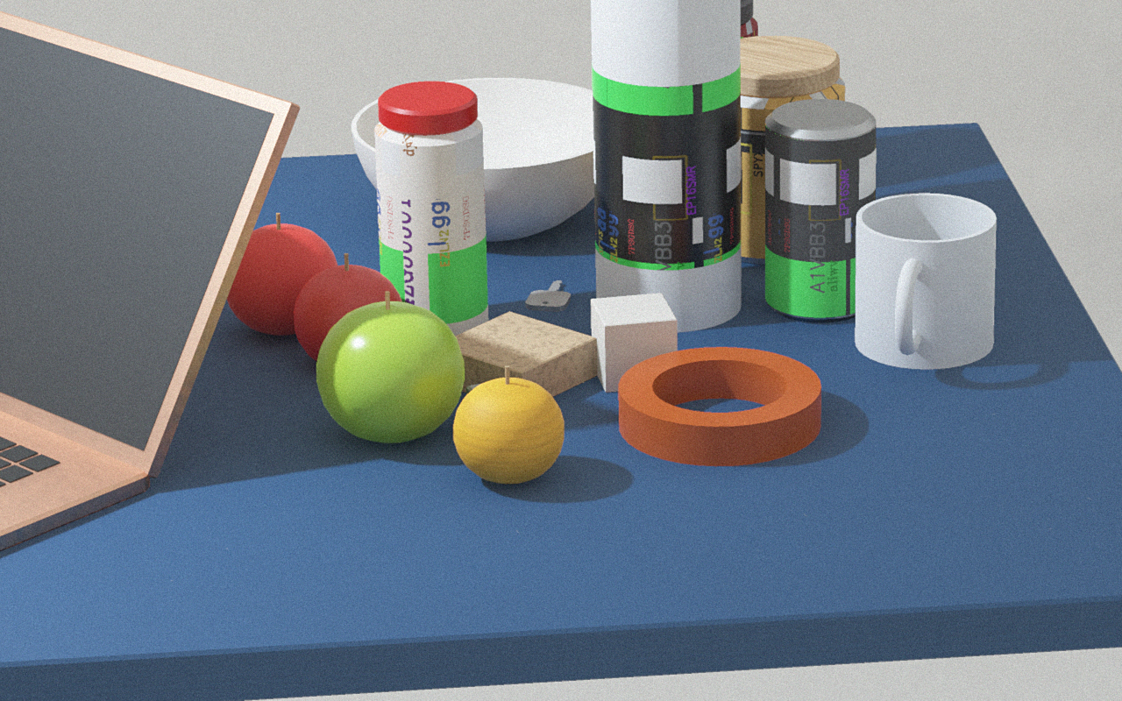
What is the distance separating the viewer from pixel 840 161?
232.5cm

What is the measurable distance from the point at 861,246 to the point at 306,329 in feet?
1.071

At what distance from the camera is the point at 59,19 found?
19.491 feet

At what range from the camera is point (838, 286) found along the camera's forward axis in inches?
92.72

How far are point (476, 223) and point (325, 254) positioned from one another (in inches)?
3.77

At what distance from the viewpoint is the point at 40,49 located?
2.297 meters

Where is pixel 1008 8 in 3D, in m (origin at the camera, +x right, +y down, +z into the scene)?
(0.669, -0.512, 5.896)

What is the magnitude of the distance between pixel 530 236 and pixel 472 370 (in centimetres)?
26.0

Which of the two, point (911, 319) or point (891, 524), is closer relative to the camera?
point (891, 524)

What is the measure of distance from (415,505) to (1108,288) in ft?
9.236

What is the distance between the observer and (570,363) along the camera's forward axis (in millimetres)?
2275

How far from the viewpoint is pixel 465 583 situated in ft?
6.717

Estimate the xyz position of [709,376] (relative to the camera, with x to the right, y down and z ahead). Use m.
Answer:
(0.085, 0.015, 2.259)

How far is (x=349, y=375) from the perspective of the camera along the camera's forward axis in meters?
2.176

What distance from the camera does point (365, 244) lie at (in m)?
2.505

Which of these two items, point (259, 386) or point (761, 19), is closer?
point (259, 386)

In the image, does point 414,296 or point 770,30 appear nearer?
point 414,296
